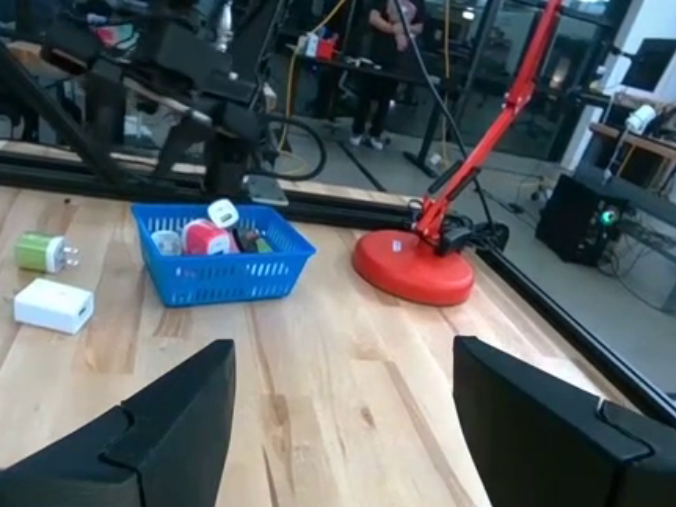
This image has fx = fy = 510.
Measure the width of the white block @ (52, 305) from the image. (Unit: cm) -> About 3.7cm.
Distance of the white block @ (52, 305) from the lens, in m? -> Somewhere near 0.387m.
